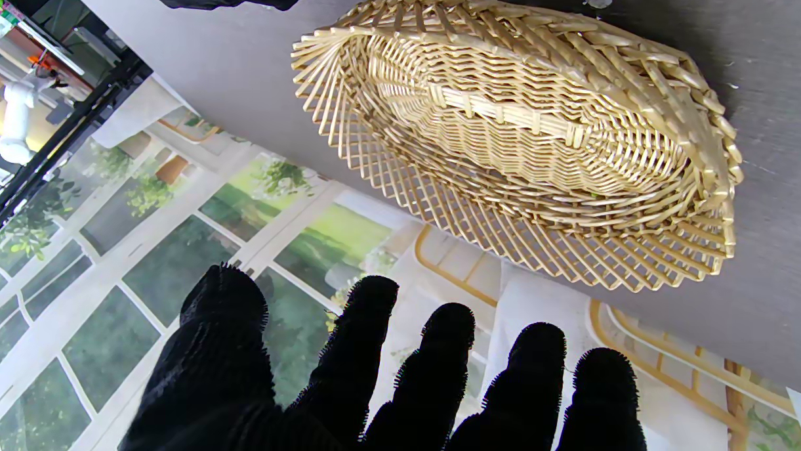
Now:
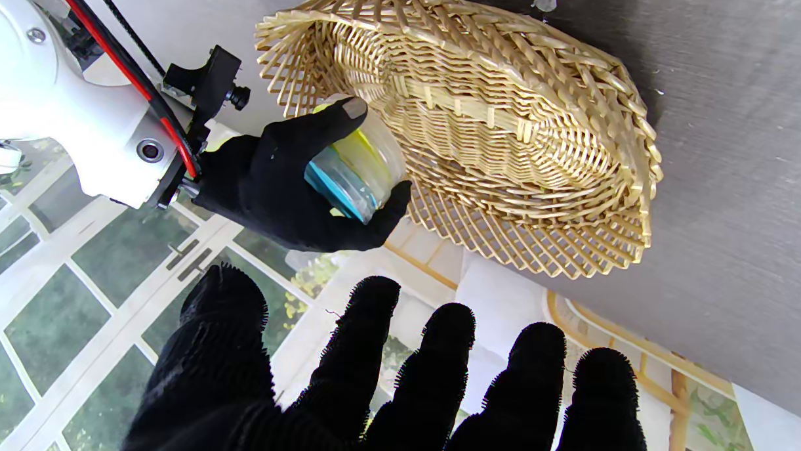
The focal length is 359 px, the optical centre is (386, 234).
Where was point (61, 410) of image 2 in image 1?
[117, 426]
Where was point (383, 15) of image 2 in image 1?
[426, 25]
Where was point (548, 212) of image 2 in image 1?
[601, 220]
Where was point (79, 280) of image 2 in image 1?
[130, 301]
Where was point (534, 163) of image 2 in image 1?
[584, 168]
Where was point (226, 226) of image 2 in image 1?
[266, 247]
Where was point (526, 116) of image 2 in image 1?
[577, 120]
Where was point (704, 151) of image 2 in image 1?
[787, 148]
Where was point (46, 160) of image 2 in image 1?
[94, 186]
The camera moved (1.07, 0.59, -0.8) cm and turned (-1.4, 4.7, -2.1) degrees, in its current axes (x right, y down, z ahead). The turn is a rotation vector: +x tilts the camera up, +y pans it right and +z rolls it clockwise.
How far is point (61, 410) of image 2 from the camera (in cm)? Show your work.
Match in image 1: (117, 426)
Lens distortion: small
Corrected for the turn = (117, 426) rotated by (1.4, -4.7, 2.1) degrees = (65, 417)
Disparity in y = 417 - 410 = 7 px, too small to triangulate
Depth by eye ≈ 55.1 cm
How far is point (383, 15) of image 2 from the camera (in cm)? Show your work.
Match in image 1: (426, 25)
Lens distortion: small
Corrected for the turn = (426, 25) rotated by (1.4, -4.7, 2.1) degrees = (405, 16)
Disparity in x = 405 - 383 = 22 px
Pixels from centre = 405 - 386 = 19 px
Depth = (focal length × move right - pixels from centre × move ahead) / disparity = (359 × 1.07 - 19 × (-0.8)) / 22 = (384.13 - (-15.2)) / 22 = 399.33 / 22 = 18.2 cm
